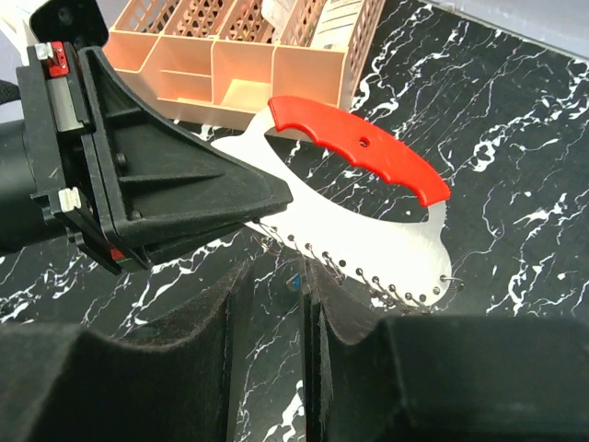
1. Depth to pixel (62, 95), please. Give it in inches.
6.1 in.
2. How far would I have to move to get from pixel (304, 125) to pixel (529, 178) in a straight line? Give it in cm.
31.3 cm.
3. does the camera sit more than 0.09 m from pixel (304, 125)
Yep.
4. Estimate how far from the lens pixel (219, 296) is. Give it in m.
0.099 m.
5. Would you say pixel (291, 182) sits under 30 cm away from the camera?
Yep.
